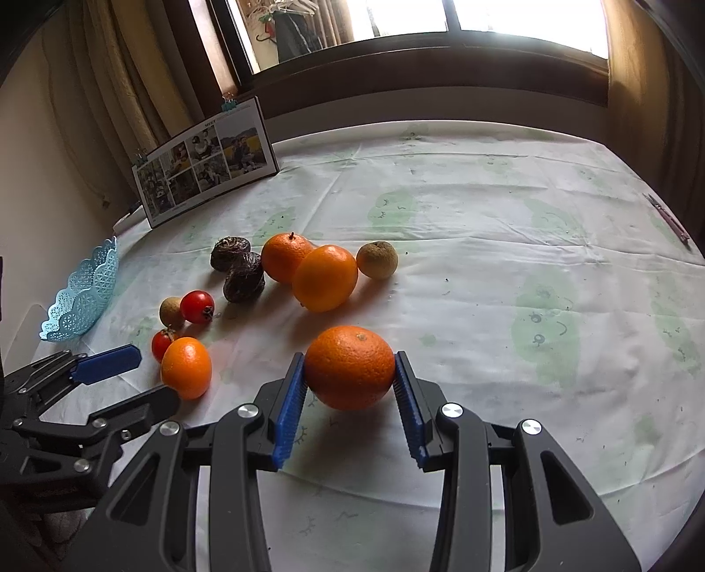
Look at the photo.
1. The mandarin seen at (350,373) closer than 2 in to the lens?
nope
2. Which one is closer up, the tablecloth seen at (485,211) or the spot at (141,215)?
tablecloth seen at (485,211)
3. Now find how far the spot at (141,215) is from the mandarin seen at (350,373). Report lengths in inches. Round it. Just the number.
28
4. Distance of the spot at (302,273) from the lens? Report lengths in inches. Round it. Just the number.
6
5. Camera-to-spot at (503,165) range? Report lengths in inches. Round it. Just the number.
10
